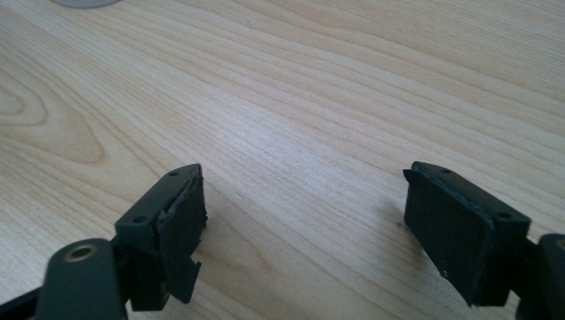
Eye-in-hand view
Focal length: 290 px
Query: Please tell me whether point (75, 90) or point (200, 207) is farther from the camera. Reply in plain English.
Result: Point (75, 90) is the more distant one.
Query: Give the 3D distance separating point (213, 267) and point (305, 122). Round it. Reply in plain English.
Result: It's about 7 cm.
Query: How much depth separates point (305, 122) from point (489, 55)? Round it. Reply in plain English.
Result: Just about 2 cm.
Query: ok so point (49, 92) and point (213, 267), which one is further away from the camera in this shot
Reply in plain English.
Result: I think point (49, 92).
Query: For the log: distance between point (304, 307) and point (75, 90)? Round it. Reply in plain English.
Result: Approximately 14 cm.
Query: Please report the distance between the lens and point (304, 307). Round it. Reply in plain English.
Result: Around 9 cm.
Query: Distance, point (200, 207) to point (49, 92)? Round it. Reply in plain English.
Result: Approximately 11 cm.
